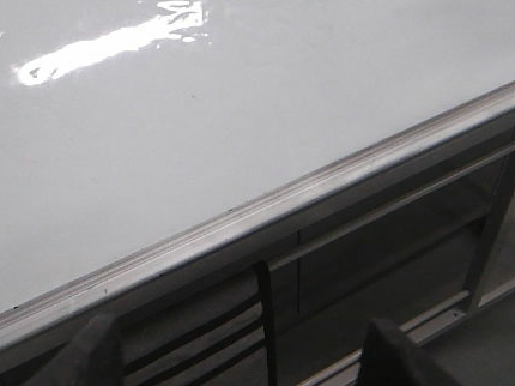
If you want to line up with the board located at (x=100, y=131), is it a left or a right move?
Answer:
left
Distance of the board located at (x=100, y=131) from the lens? Answer in m. A rough figure will do. Digits only.
Answer:
0.33
